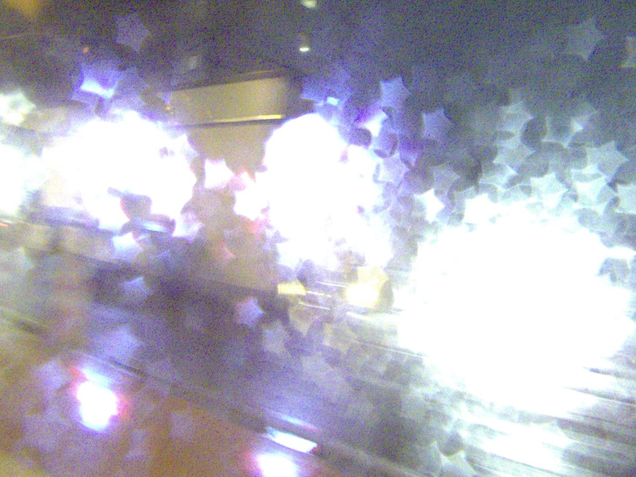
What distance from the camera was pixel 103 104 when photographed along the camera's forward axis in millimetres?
13173

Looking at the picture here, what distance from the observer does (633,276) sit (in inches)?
1558

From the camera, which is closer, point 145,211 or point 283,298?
point 283,298

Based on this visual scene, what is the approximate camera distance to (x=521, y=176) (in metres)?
65.7

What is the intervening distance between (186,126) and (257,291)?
13.6 ft

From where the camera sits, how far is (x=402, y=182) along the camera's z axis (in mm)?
14262

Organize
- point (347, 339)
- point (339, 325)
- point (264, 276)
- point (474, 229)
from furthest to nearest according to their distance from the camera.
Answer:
point (474, 229) > point (264, 276) > point (339, 325) > point (347, 339)

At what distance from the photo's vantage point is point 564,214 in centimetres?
7328

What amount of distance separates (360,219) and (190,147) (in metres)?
4.46

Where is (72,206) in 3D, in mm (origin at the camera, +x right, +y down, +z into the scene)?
(-6010, -751, 12096)

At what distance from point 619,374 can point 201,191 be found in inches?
332

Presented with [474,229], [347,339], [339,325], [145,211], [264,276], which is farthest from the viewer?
[474,229]

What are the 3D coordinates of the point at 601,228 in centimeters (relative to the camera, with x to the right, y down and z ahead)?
(3996, -131, 7058)

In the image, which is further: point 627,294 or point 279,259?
point 627,294

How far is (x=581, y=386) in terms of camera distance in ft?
21.1

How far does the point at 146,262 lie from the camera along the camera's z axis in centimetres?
987

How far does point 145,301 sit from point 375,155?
6.70 meters

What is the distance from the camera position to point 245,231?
9915mm

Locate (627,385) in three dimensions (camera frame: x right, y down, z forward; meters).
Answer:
(4.29, 1.97, 6.87)

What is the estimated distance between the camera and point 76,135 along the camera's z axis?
1400 centimetres

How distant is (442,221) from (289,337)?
1075 centimetres

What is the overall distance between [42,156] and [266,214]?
9325mm
